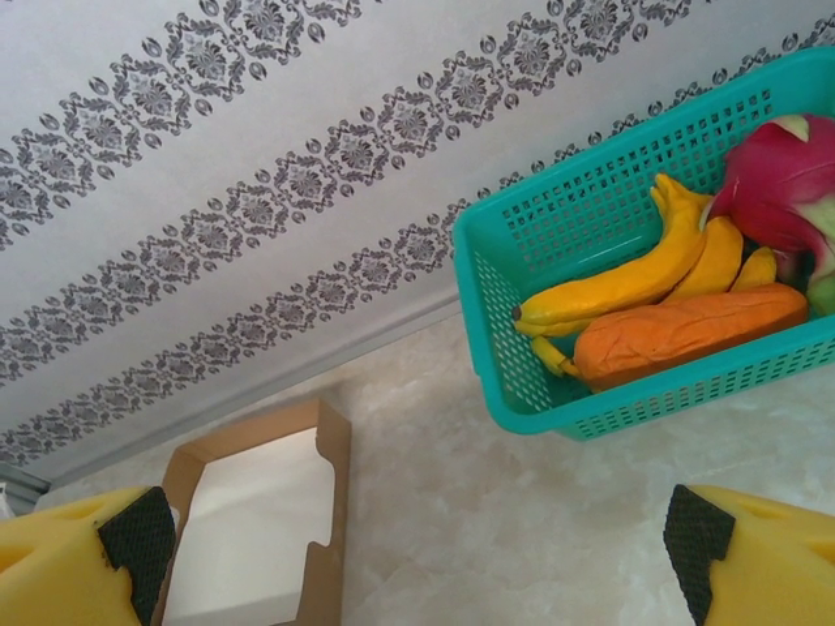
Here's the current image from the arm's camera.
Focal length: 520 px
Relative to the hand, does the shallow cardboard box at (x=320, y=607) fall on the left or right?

Left

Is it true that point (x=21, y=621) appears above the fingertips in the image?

No

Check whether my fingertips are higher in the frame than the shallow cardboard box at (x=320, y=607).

Yes

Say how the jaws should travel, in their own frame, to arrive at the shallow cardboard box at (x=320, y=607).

0.079 m left, 0.320 m down, 0.203 m forward

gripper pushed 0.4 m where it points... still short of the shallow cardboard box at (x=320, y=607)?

No

